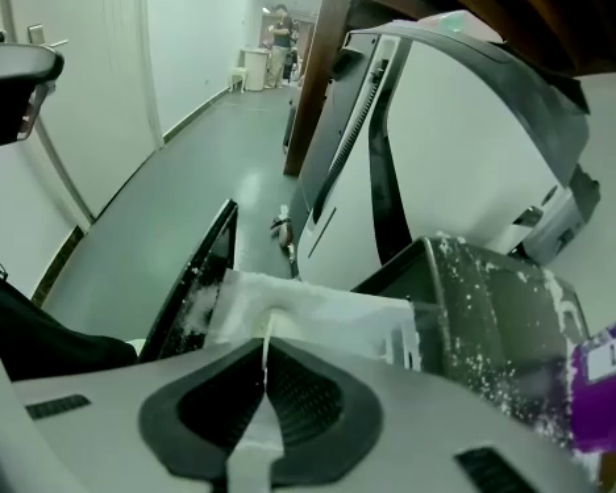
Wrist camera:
The distance from the camera to the spot at pixel (108, 322) is sixty-three centimetres.
Looking through the camera, the detergent drawer located at (320, 301) is about fourteen centimetres away.
A straight line from the detergent drawer located at (320, 301) to the spot at pixel (274, 96) would be three hundred ninety-seven centimetres long.
The spot at pixel (358, 338) has a depth from the camera of fifteen centimetres.
Relative to the camera, the spot at pixel (274, 96) sits at a depth of two hundred ninety-eight centimetres.
Seen from the camera, the spot at pixel (262, 145) lies at a depth of one hundred eighty-four centimetres.
From the viewpoint of this photo, the spot at pixel (241, 103) is two hundred fifty-four centimetres away.
